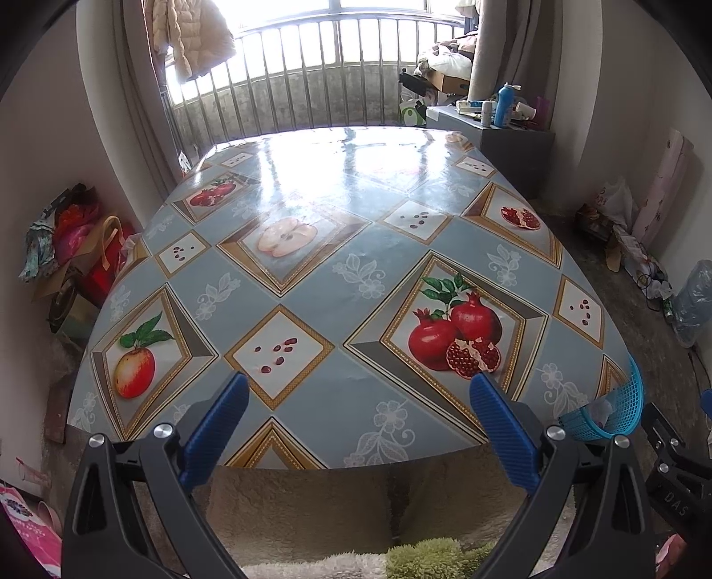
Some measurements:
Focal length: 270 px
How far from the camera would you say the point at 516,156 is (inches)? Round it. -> Somewhere near 36 inches.
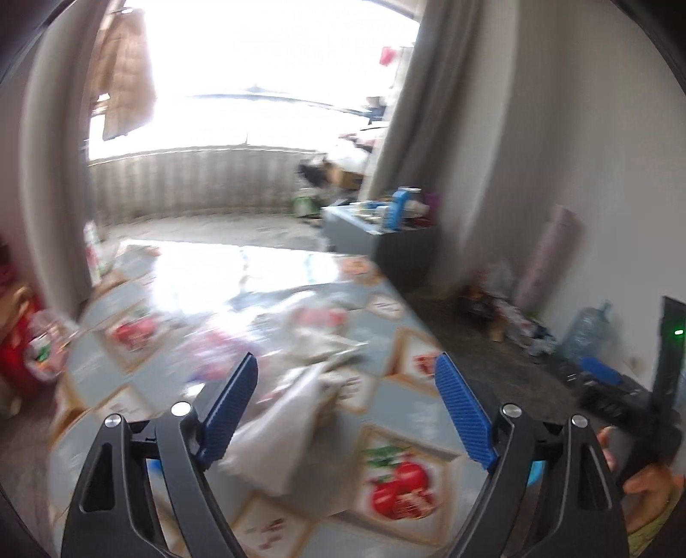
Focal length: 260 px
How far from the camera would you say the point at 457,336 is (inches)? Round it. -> Somewhere near 48 inches.
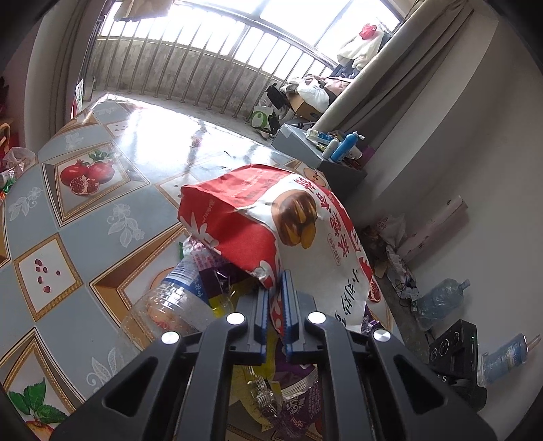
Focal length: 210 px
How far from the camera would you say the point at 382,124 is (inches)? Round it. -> Somewhere near 48 inches.
